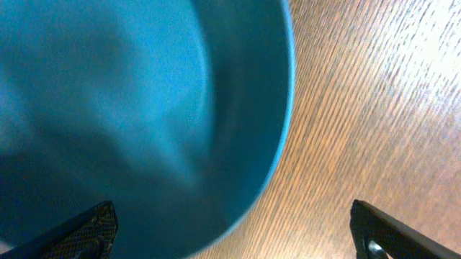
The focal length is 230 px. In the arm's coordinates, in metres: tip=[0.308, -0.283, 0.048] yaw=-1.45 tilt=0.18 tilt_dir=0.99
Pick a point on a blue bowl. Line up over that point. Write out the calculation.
Blue bowl: pixel (148, 83)
Where the gripper would land: (240, 159)
Offset right in the image ≈ -0.055 m
Offset up in the image ≈ 0.046 m
Image right, in the arm's axes = (cos(yaw), sin(yaw)) = (cos(-1.45), sin(-1.45)) = (0.121, -0.993)
Image up, in the arm's axes = (-sin(yaw), cos(yaw)) = (0.993, 0.121)
Move = offset right × image right + offset up × image up = -0.055 × (0.121, -0.993) + 0.046 × (0.993, 0.121) = (0.039, 0.060) m
Goal = tip + move = (0.308, -0.283) + (0.039, 0.060) = (0.347, -0.223) m
Length of the move = √(0.039² + 0.060²) = 0.072 m
Lined up before the move (within 0.02 m)? 0.072 ≥ 0.02, so no
